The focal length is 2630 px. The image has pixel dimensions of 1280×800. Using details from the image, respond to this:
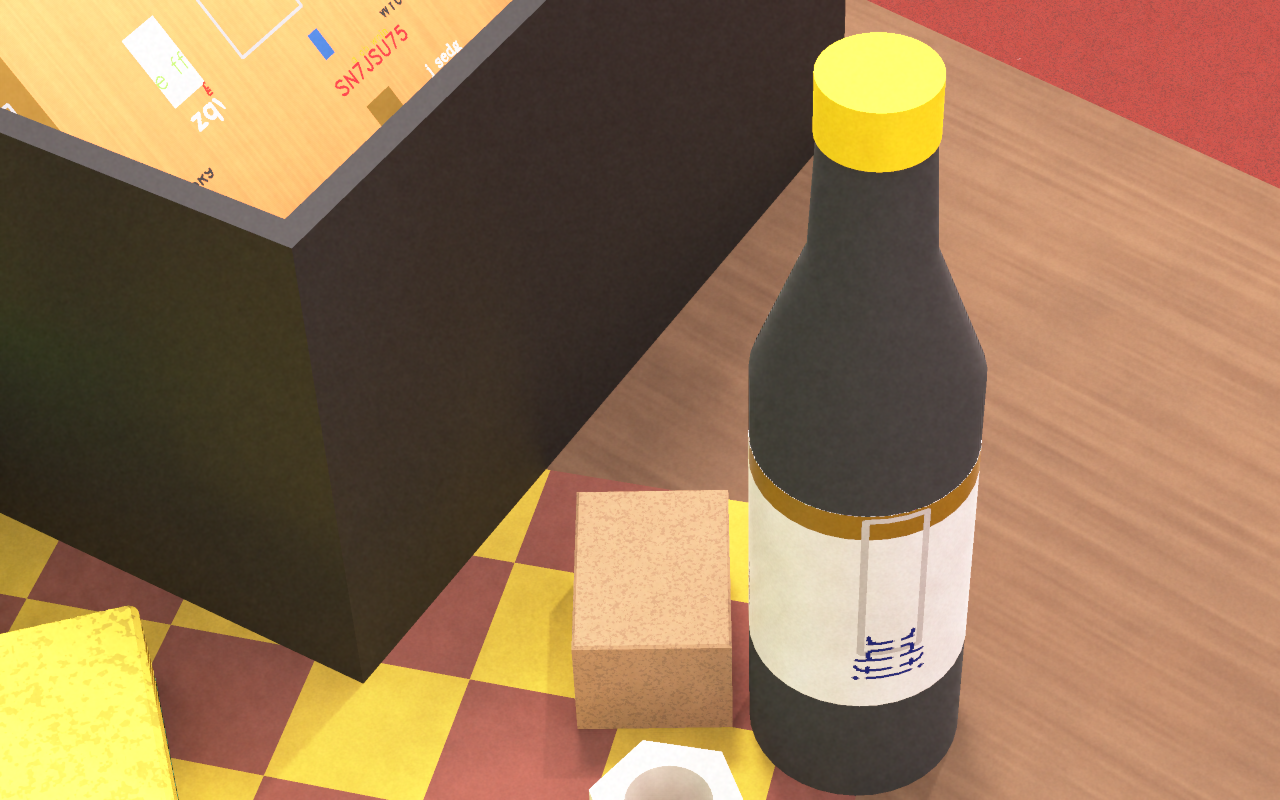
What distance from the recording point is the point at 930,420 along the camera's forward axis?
0.64 meters

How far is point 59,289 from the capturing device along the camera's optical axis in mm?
724

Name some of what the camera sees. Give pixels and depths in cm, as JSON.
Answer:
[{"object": "bottle", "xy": [864, 445], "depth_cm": 64.1}]

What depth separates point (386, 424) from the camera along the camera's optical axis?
2.392ft

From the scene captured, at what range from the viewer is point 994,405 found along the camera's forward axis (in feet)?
2.78

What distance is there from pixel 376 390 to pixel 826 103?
0.18 metres

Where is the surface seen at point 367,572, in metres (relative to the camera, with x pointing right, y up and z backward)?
(-0.078, -0.049, -0.750)

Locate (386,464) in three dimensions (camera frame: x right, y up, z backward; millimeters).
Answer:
(-71, -18, -737)

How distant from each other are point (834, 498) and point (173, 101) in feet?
0.86

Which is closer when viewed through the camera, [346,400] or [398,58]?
[346,400]

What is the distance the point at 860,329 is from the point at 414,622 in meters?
0.22

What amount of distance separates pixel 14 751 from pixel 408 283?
16.6 centimetres

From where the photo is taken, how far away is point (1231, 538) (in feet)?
2.63

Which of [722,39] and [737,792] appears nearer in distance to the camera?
[737,792]

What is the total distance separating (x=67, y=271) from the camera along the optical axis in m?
0.71

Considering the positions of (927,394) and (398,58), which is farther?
(398,58)

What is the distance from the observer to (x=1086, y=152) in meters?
0.94

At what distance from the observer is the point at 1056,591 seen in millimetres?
790
